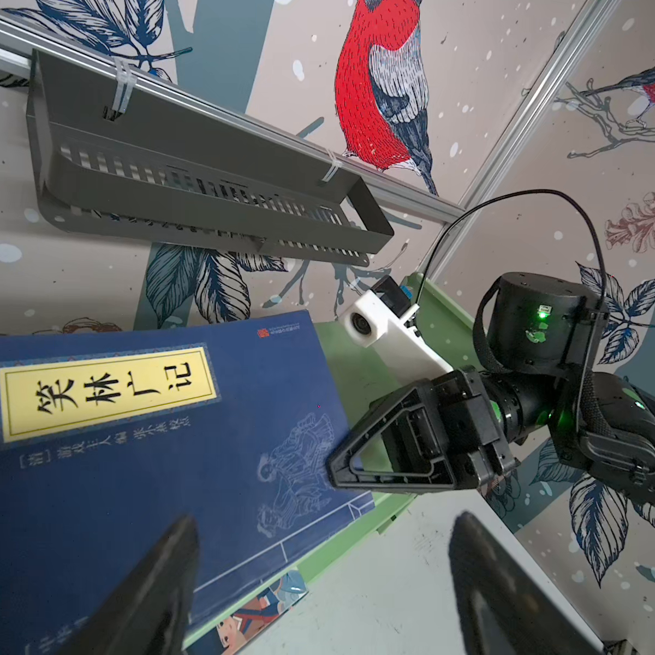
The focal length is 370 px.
hey, quick one: which side does the yellow label need to scoot toward to be centred horizontally in the picture? -> Right
Give the horizontal direction the navy book at column 112, row 433 has to move in to be centred in the image. -> Right
The yellow label is the target. Which way does the cartoon book at column 235, row 631 have to move in the image to reach it, right or left? -> Left
If the robot picked up the navy book at column 112, row 433 and set it down at the cartoon book at column 235, row 631, would the object move farther from the camera or closer to the camera? -> Farther
In camera depth, does carrying the yellow label to the cartoon book at column 235, row 631 take it farther from the lens or closer to the lens? -> Farther
Is the yellow label too wide for a 2.1 cm grip? -> Yes
Against the cartoon book at column 235, row 631, is the yellow label down or up in the picture? -> Up
